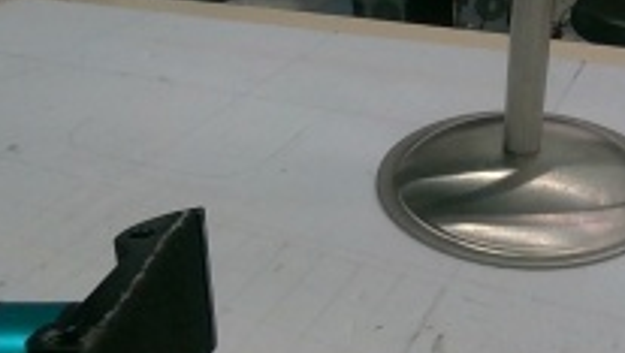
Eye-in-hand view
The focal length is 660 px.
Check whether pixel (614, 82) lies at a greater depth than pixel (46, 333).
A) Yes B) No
A) Yes
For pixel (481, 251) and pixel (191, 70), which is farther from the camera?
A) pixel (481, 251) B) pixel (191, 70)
B) pixel (191, 70)
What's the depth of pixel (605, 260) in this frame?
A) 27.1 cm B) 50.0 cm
A) 27.1 cm
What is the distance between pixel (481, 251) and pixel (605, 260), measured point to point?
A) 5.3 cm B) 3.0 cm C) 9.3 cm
A) 5.3 cm
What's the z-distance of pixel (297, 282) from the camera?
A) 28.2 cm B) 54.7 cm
A) 28.2 cm
